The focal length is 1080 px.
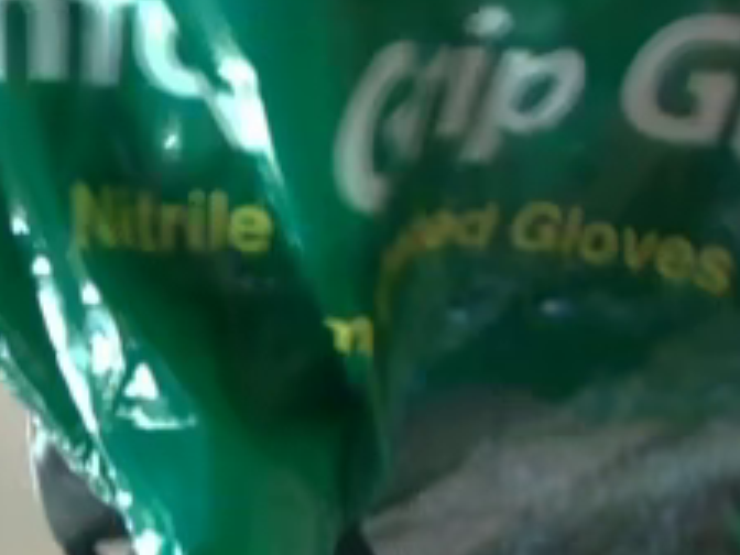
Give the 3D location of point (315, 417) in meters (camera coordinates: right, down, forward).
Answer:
(-0.004, 0.011, 0.084)

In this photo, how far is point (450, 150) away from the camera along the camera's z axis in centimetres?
8.0

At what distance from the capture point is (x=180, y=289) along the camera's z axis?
3.09 inches

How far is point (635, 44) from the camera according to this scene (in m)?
0.078

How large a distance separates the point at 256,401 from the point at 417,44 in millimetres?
29

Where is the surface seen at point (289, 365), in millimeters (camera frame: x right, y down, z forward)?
(-6, 7, 82)

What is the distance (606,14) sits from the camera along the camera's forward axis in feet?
0.252

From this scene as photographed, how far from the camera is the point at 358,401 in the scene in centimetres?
8.4

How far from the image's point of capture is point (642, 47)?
0.079m

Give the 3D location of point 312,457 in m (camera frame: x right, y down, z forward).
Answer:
(-0.005, 0.014, 0.084)

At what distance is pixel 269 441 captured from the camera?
0.269ft

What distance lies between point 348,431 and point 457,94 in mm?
27

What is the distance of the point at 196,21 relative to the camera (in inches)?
2.77

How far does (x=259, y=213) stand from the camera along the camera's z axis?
0.255 feet
